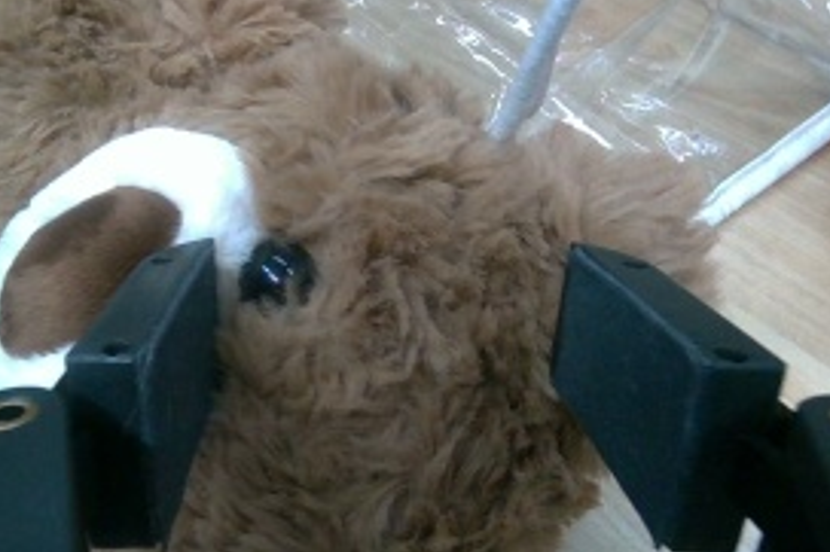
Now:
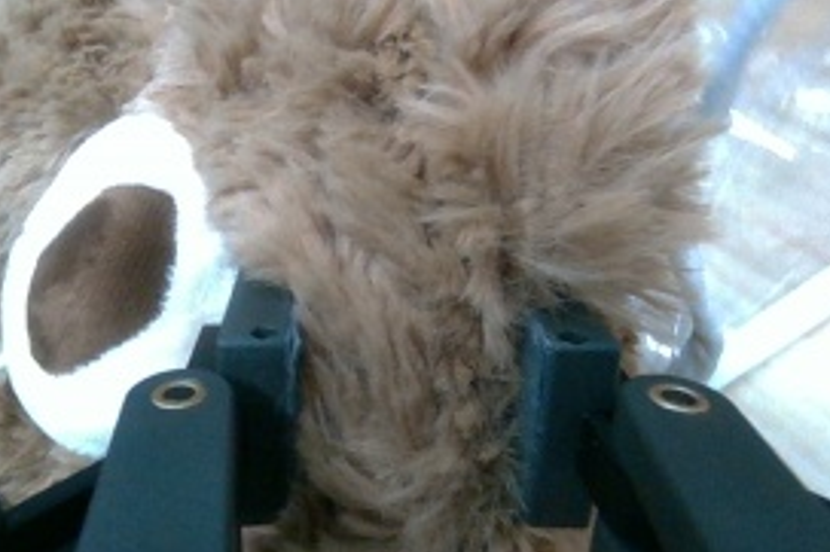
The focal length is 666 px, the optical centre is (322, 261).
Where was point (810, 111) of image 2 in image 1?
[621, 105]
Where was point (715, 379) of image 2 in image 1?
hidden
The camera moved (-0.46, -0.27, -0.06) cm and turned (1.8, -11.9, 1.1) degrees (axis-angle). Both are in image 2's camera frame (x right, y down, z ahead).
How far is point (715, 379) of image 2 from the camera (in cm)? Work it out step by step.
Match in image 1: hidden, so can't triangulate
Depth by eye ≈ 18.5 cm
